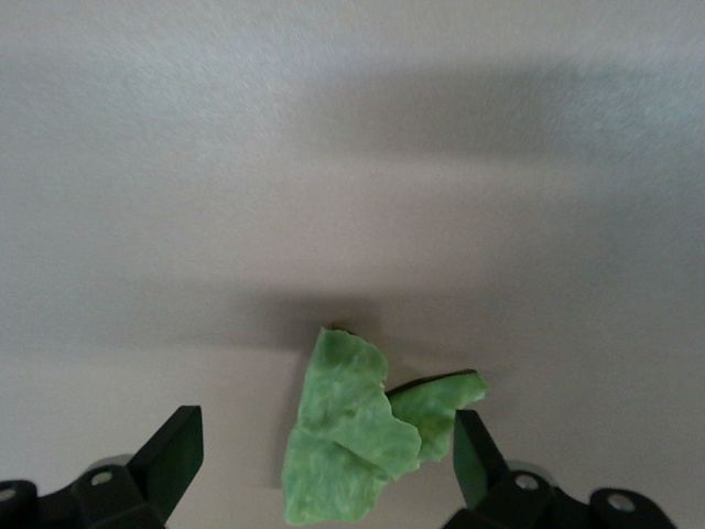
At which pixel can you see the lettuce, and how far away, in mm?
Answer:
354,435, 205 mm
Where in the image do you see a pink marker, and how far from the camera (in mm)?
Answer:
I don't see any pink marker in this image.
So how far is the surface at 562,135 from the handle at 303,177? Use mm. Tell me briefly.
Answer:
I don't see the handle anywhere in the frame.
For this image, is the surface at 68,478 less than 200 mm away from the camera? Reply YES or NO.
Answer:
NO
